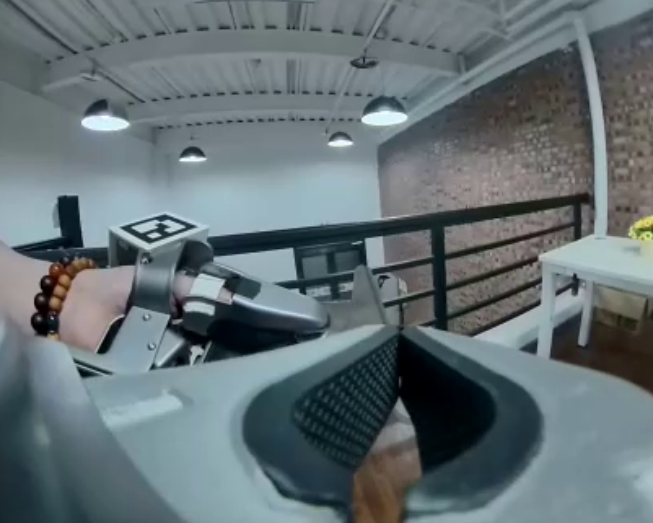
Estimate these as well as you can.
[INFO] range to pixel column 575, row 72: 94.2 cm
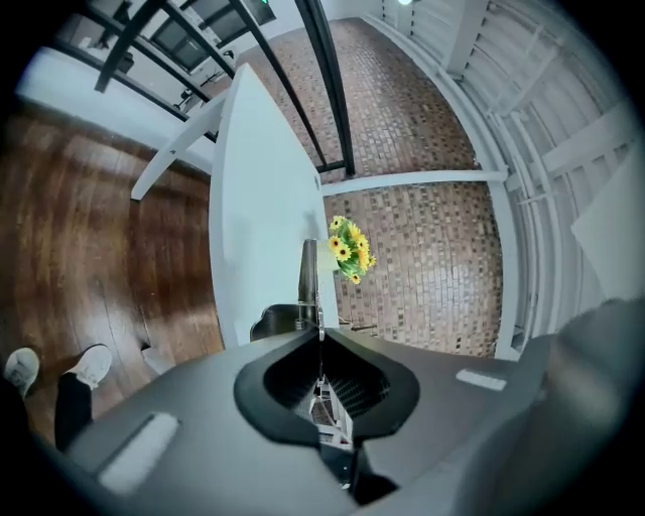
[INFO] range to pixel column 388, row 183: 111.2 cm
